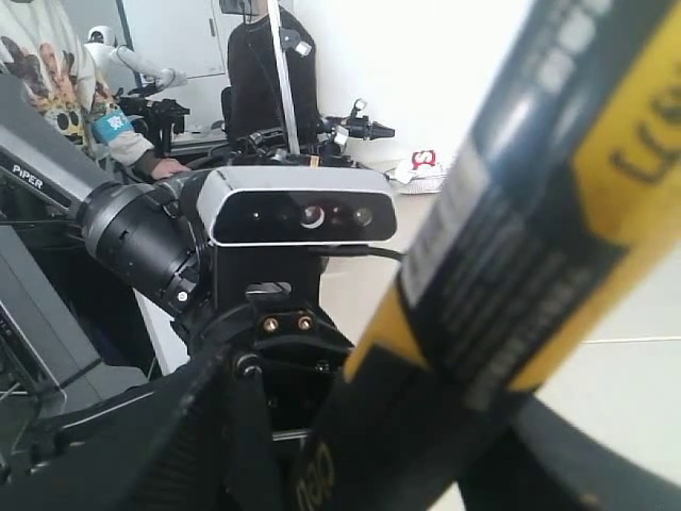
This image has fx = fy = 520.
<question>I need to know which of the point at (671, 272) and the point at (454, 20) is farther from the camera.</question>
<answer>point at (454, 20)</answer>
<question>I need to know which of the point at (578, 396) and the point at (177, 218) is farther from the camera.</question>
<answer>point at (578, 396)</answer>
<question>I need to know which of the point at (182, 434) and the point at (228, 441) is farther from the camera.</question>
<answer>point at (228, 441)</answer>
<question>From where this photo was taken, how far away is the point at (508, 494) in metres? A rough figure will do. Number only.</question>
<answer>0.08</answer>
